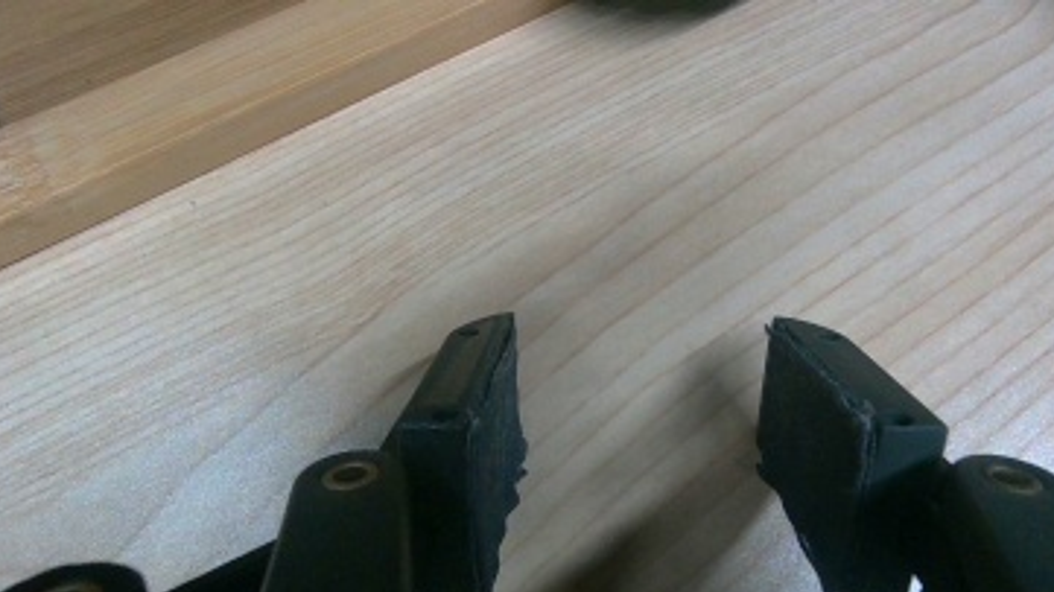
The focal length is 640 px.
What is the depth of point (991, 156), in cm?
13.1
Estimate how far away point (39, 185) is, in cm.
11.4
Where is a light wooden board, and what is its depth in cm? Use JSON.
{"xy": [109, 150], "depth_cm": 11.7}
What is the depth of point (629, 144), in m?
0.13
